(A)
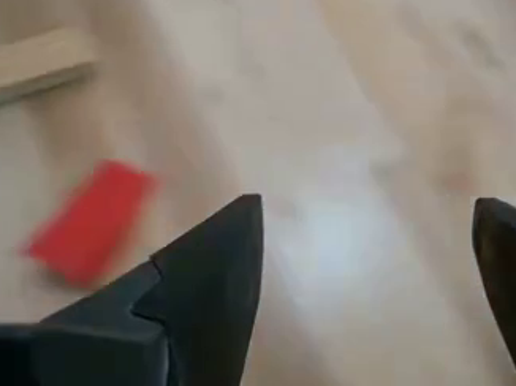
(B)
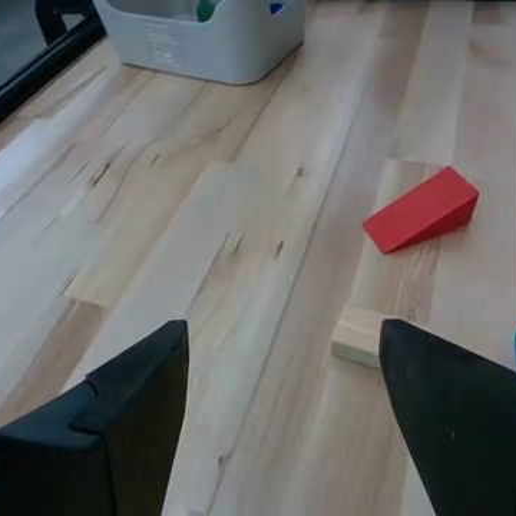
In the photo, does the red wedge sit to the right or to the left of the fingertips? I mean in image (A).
Left
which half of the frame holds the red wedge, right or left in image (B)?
Right
